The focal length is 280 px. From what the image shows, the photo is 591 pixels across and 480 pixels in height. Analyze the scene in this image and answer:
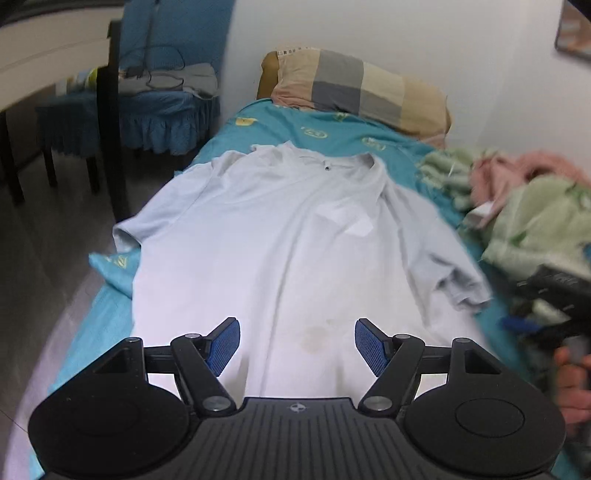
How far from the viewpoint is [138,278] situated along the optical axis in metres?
0.247

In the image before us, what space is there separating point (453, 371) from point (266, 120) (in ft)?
2.420

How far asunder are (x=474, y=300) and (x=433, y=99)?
3.164 ft

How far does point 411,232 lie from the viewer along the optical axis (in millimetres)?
396

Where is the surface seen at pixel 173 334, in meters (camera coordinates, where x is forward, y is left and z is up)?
(0.217, 0.108, -0.066)

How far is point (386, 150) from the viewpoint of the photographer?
2.380 ft

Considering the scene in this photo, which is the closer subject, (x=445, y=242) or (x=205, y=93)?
(x=445, y=242)

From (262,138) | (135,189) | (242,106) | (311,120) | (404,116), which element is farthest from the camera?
(242,106)

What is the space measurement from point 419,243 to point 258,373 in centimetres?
30.2

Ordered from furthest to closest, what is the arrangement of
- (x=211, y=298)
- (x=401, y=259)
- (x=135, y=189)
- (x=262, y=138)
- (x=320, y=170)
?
(x=135, y=189) → (x=262, y=138) → (x=320, y=170) → (x=401, y=259) → (x=211, y=298)

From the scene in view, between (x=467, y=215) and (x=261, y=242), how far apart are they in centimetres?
44.9

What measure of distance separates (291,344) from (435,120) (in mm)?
1066

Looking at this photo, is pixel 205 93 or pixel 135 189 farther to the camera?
pixel 135 189

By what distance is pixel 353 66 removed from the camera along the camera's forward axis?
0.837 m

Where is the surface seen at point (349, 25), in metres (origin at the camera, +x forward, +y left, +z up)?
(0.839, -0.216, 0.982)

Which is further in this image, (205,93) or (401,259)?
(205,93)

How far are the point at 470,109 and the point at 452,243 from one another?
1.102 m

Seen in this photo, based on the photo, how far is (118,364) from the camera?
7.7 cm

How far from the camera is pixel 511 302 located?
410mm

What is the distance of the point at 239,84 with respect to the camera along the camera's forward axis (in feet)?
3.486

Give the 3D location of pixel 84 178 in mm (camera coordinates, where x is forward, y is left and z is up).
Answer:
(975, 1010, 381)

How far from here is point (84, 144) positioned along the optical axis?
0.744m

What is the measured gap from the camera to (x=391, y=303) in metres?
0.303
